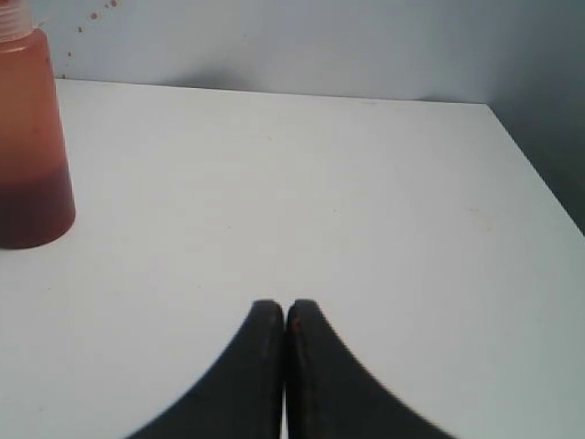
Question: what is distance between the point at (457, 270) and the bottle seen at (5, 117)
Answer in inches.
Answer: 13.1 inches

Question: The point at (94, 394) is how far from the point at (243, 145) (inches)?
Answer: 12.8 inches

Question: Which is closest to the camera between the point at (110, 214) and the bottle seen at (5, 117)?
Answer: The bottle seen at (5, 117)

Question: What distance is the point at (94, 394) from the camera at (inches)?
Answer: 12.3 inches

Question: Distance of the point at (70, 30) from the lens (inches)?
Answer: 26.1 inches

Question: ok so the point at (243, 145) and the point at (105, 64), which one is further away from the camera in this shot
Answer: The point at (105, 64)

